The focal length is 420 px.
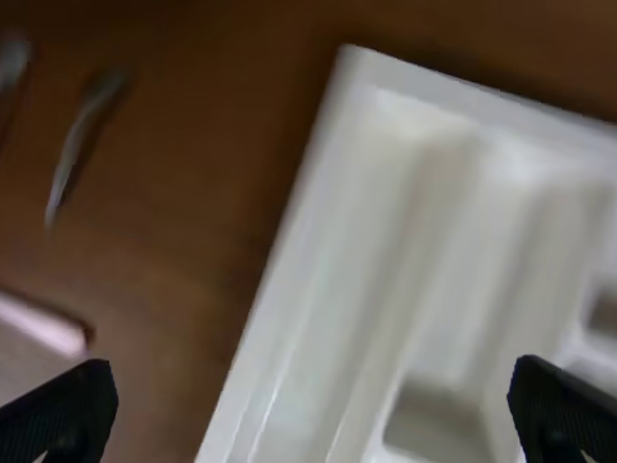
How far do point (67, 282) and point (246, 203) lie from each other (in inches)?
5.94

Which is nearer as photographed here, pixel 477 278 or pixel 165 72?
pixel 477 278

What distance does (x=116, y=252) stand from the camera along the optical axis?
0.317 meters

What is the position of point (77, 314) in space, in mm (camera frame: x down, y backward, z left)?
(63, -318, 175)

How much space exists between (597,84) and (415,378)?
0.782 feet

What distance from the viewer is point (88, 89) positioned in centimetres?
32.7

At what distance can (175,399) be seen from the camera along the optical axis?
30.5 cm

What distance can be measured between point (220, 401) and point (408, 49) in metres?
0.270

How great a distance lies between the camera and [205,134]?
0.315 metres

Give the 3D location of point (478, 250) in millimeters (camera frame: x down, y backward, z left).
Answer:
(13, -286, -118)

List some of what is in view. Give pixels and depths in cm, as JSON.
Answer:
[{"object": "container", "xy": [418, 259], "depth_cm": 28.8}]

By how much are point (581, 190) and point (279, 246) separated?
0.613ft

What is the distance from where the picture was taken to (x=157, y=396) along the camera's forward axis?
30.7 centimetres

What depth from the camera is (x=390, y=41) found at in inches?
11.85

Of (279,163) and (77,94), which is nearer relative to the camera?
(279,163)

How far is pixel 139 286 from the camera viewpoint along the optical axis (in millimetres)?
313

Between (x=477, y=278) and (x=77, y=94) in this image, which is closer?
(x=477, y=278)

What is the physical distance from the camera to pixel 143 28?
0.325 metres
